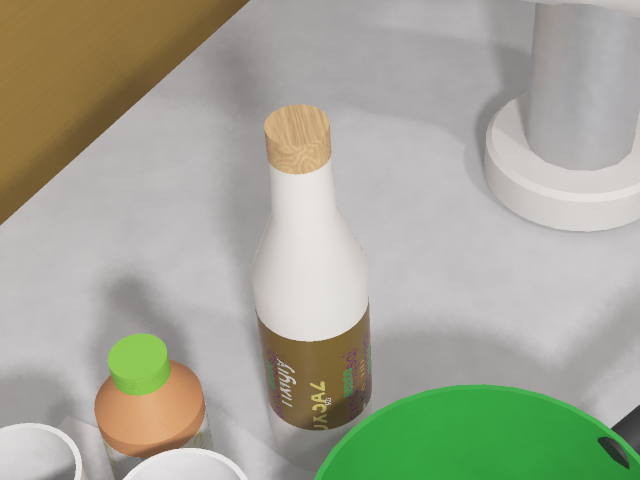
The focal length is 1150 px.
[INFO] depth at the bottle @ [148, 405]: 58.0 cm
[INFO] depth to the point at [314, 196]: 53.7 cm
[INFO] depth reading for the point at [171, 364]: 59.6 cm
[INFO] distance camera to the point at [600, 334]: 72.7 cm
